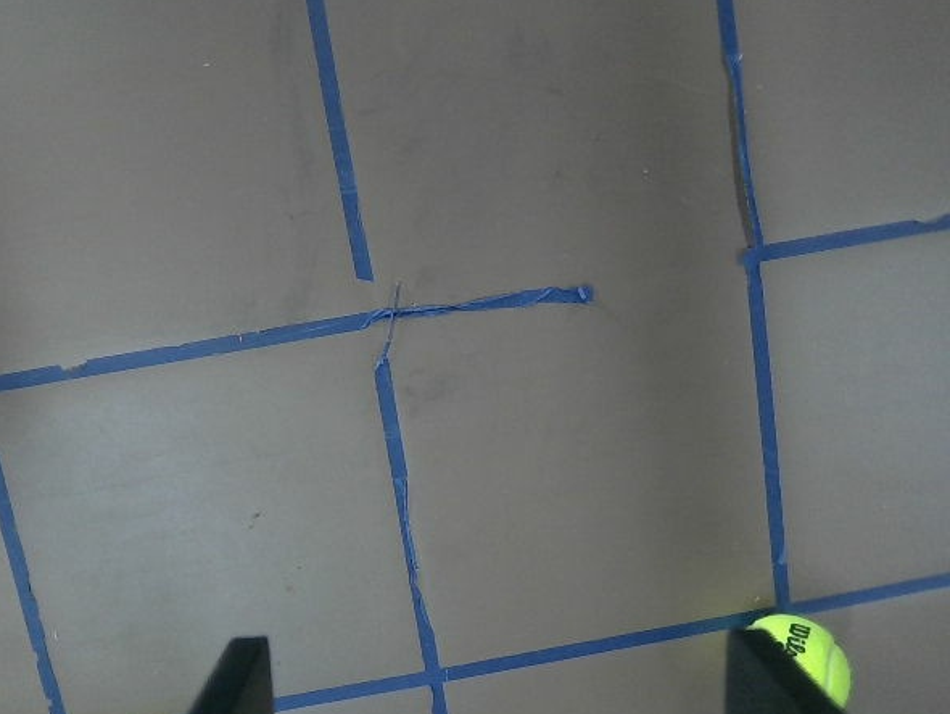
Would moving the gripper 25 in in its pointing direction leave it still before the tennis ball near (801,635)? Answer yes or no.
no

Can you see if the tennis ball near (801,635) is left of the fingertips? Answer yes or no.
no

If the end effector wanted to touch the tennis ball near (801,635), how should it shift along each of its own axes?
right by 8.1 in / down by 5.0 in / forward by 11.1 in

